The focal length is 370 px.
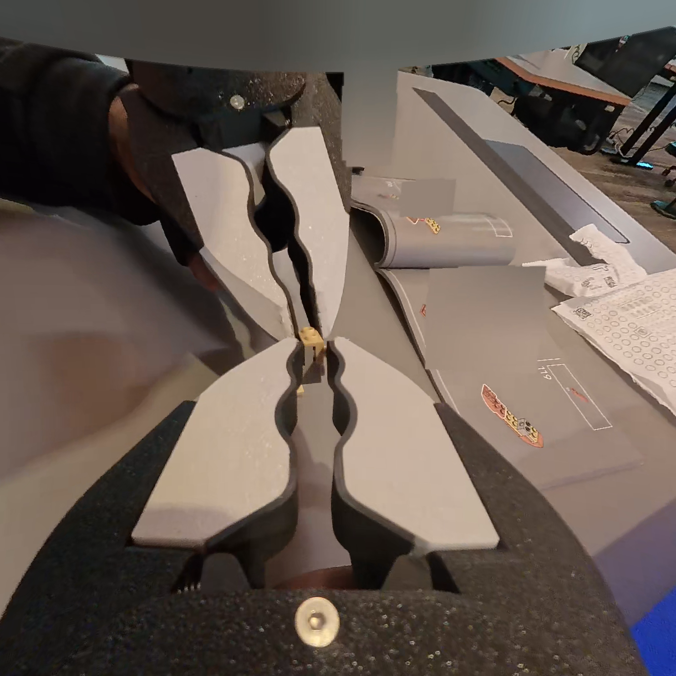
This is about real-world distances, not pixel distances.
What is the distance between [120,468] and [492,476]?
77 mm

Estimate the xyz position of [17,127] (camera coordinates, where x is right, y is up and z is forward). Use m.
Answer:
(-0.191, 0.123, 0.219)

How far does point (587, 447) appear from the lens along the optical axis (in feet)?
0.793

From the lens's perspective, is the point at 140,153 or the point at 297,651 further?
the point at 140,153

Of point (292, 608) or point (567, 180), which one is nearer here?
point (292, 608)

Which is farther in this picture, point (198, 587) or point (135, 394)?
point (135, 394)

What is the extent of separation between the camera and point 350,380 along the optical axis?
0.339ft

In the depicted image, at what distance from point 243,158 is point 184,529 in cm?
16.5

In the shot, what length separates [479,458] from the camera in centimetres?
8.0

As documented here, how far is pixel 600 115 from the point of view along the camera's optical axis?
2431 mm

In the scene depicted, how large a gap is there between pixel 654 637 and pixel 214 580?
0.654ft

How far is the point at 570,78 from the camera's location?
219.2 cm

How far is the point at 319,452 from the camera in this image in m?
0.191

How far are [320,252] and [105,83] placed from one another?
17.2cm

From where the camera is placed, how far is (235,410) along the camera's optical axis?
89 millimetres

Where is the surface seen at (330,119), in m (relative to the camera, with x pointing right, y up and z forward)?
(-0.004, 0.095, 0.171)

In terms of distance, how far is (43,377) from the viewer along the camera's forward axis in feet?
0.579
